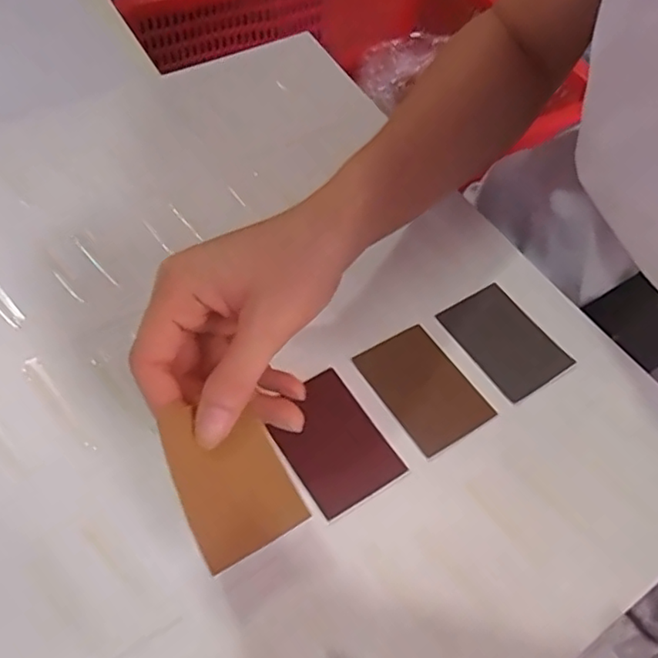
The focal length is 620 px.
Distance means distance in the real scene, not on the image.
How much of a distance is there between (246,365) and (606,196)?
211mm

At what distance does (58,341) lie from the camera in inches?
13.43

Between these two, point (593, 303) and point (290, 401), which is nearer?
point (290, 401)

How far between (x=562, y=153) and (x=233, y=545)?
316 millimetres

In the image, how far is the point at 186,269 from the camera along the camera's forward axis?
270 mm

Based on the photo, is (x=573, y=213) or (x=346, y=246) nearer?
(x=346, y=246)

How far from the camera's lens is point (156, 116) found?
1.441 ft

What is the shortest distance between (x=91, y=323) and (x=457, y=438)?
210 millimetres

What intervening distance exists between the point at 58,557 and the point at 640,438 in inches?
11.35

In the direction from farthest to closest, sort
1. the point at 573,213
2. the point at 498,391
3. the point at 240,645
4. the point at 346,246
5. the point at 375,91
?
the point at 375,91, the point at 573,213, the point at 498,391, the point at 346,246, the point at 240,645

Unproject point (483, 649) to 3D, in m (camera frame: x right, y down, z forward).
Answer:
(0.065, 0.135, 0.259)

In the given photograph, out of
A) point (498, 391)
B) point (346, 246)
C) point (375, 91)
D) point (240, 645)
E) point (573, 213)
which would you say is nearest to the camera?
point (240, 645)

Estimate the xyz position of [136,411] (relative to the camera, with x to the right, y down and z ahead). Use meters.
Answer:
(-0.097, 0.042, 0.313)

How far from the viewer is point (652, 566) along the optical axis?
0.925 feet

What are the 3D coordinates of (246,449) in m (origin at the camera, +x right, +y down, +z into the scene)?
(-0.037, 0.053, 0.273)

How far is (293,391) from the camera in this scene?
0.300 meters

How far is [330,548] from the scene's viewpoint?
10.94 inches

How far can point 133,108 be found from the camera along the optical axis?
0.430 m

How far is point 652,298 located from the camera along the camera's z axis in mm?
339

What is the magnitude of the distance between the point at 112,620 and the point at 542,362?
248mm

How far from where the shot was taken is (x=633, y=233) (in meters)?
0.317

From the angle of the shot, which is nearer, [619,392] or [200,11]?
[619,392]
